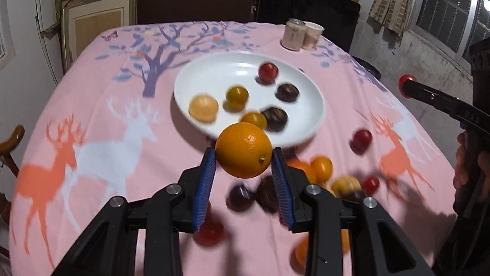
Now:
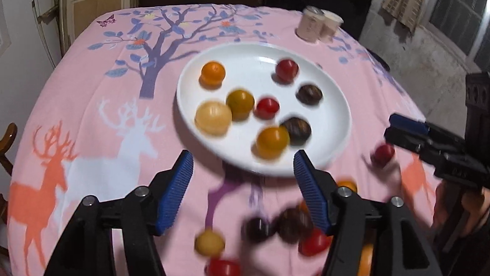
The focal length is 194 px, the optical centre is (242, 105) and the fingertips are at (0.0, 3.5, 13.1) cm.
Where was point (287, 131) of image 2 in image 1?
[265, 117]
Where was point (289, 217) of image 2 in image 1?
[268, 184]
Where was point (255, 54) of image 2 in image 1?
[240, 61]
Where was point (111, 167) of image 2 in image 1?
[117, 149]
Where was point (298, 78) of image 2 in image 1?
[278, 79]
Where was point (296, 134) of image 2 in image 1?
[274, 120]
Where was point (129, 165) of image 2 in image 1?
[132, 147]
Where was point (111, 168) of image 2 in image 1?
[117, 149]
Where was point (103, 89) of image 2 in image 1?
[110, 90]
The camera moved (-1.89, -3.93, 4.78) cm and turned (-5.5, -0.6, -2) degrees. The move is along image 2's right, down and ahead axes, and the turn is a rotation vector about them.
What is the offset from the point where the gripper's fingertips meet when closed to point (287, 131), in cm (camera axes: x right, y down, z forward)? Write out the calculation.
In image 1: (265, 117)
Lens distortion: small
Corrected for the turn = (265, 117) rotated by (5.5, 0.6, 2) degrees = (267, 99)
Shift in y = 99 - 131 = -32 px
Pixels from centre = 99 - 105 = -6 px
Depth = (focal length × move down - pixels from centre × move ahead) / shift = (194 × (-3.93) - (-6) × 4.78) / (-32) = (-762.42 - (-28.68)) / (-32) = -733.74 / (-32) = 22.9 cm
Right of the camera = (x - centre x) × depth / focal length = (287 - 242) × 22.9 / 194 = 5.3 cm
Down from the camera = (y - centre y) × depth / focal length = (131 - 105) × 22.9 / 194 = 3.1 cm
Offset = (right, down, depth) - fingertips = (5.3, 3.1, 22.9) - (0.0, 3.5, 13.1) = (5.3, -0.4, 9.8) cm
Between the fingers? no
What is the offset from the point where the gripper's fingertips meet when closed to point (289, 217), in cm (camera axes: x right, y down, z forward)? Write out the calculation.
In image 1: (268, 184)
Lens distortion: too large to triangulate
Depth by eye ≈ 15.4 cm
Right of the camera ≈ 4.3 cm
Down from the camera ≈ 10.3 cm
Offset = (right, down, depth) - fingertips = (4.3, 10.3, 15.4) - (0.0, 3.5, 13.1) = (4.3, 6.8, 2.3) cm
Between the fingers? no
